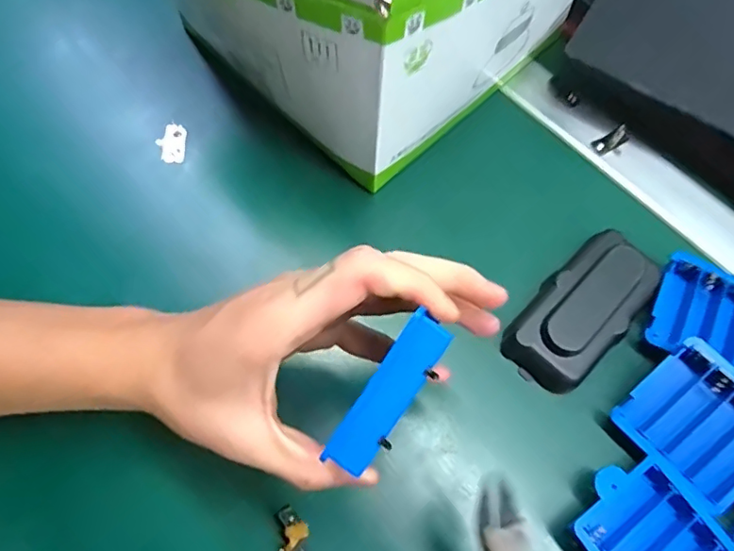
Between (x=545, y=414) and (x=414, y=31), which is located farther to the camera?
(x=545, y=414)

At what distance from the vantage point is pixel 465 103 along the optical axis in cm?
36.3

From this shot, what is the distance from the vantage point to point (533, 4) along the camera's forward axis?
326mm

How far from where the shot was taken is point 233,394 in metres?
0.218

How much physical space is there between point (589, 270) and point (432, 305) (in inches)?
6.14

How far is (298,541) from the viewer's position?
10.60 inches

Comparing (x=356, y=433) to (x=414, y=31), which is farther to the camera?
(x=414, y=31)

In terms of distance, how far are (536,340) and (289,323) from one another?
16.4cm

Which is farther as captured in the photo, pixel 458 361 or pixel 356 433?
pixel 458 361

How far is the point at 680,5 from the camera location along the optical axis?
15.46 inches

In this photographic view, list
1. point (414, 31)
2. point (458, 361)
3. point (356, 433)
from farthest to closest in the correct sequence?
point (458, 361), point (414, 31), point (356, 433)

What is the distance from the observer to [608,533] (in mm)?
279

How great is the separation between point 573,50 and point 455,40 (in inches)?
4.83

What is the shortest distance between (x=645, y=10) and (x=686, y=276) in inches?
7.58

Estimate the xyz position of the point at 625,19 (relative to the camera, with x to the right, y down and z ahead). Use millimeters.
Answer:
(179, -178, 383)

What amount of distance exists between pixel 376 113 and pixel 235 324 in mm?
149

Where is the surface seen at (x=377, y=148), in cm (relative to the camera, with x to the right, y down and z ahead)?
(0.6, -7.5, 32.7)

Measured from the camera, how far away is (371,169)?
34.3cm

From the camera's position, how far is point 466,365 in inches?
13.65

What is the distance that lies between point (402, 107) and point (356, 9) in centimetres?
7.1

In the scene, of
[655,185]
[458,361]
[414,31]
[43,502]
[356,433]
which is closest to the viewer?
[356,433]

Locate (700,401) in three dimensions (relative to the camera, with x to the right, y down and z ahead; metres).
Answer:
(0.182, 0.069, 0.300)

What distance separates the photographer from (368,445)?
205mm
